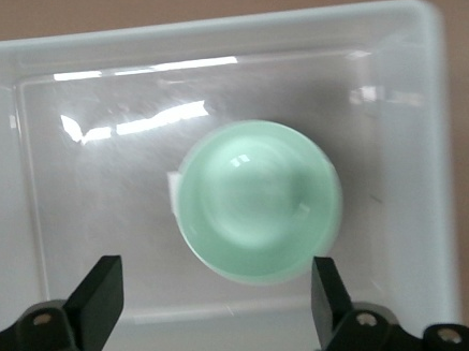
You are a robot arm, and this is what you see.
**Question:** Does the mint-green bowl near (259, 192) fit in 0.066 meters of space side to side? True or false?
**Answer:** false

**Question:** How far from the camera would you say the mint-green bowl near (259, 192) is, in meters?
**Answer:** about 0.356 meters

